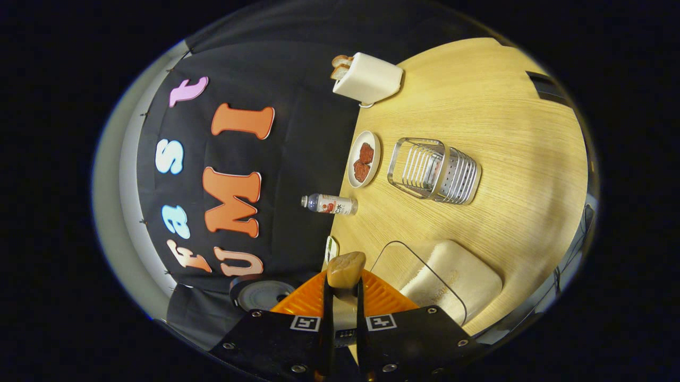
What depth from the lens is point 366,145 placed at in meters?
0.534

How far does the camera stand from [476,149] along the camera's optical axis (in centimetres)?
18.4

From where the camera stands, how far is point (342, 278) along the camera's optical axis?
0.106 meters

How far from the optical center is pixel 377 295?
91 millimetres

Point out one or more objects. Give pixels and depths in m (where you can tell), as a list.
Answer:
- white toaster (366, 79): 0.332 m
- plate (372, 139): 0.494 m
- small bottle (329, 204): 0.527 m
- wire chopstick holder (433, 170)
- wooden spoon (345, 268): 0.108 m

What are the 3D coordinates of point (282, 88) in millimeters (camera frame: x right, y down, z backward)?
(-262, -520, -576)

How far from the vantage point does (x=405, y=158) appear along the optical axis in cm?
35.9

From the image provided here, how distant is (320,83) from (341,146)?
0.362m

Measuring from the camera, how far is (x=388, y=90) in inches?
14.20

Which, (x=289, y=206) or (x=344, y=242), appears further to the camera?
(x=289, y=206)

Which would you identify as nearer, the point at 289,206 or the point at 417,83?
the point at 417,83

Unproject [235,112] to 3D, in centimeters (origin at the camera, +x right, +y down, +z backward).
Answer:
(-46.1, -40.0, -54.7)

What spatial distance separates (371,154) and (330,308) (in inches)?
18.49

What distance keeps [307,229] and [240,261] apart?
0.457 meters

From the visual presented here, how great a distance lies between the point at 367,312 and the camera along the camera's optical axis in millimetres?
73

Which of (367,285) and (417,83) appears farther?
(417,83)

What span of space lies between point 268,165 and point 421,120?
0.610 metres

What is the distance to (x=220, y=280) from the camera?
2.461 ft
